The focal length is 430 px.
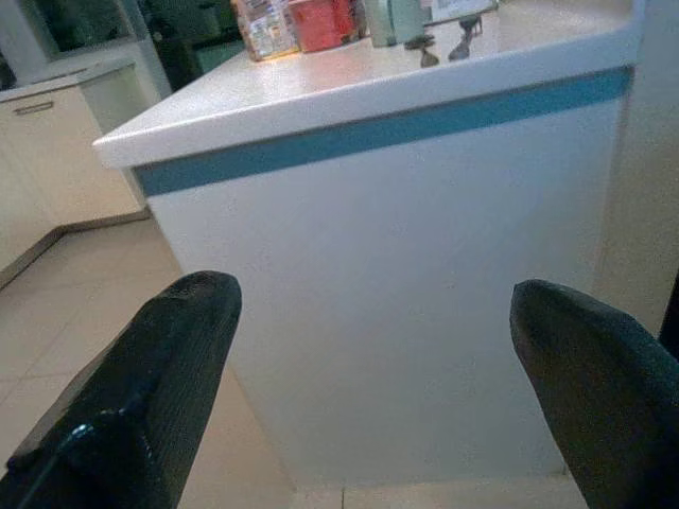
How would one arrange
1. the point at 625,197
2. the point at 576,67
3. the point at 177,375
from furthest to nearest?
1. the point at 625,197
2. the point at 576,67
3. the point at 177,375

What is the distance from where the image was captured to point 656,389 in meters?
0.061

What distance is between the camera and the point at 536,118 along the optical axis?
0.440 m

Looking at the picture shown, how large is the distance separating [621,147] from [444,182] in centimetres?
18.5

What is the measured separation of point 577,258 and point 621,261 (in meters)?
0.053

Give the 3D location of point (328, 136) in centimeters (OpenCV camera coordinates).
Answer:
(-1.6, -12.5, 46.3)

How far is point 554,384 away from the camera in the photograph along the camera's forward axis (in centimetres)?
8.6

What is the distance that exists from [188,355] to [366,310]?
538 mm

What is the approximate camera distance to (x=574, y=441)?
0.079 meters

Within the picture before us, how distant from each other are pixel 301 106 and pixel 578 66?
0.264 metres

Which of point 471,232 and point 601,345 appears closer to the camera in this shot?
point 601,345

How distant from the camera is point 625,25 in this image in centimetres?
39.1

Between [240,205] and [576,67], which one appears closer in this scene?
[576,67]

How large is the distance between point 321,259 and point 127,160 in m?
0.250

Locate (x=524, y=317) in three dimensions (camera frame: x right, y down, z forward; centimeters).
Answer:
(4.1, 1.4, 9.7)

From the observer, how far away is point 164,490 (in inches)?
2.60

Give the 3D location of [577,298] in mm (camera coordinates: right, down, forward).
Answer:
(46, 9, 85)

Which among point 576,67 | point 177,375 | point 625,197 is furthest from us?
point 625,197

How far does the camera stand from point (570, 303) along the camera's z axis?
83mm

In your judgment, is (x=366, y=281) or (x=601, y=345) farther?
(x=366, y=281)

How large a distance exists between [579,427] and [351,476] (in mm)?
906

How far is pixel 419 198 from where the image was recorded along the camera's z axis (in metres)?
0.499

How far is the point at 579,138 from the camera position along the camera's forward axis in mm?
450
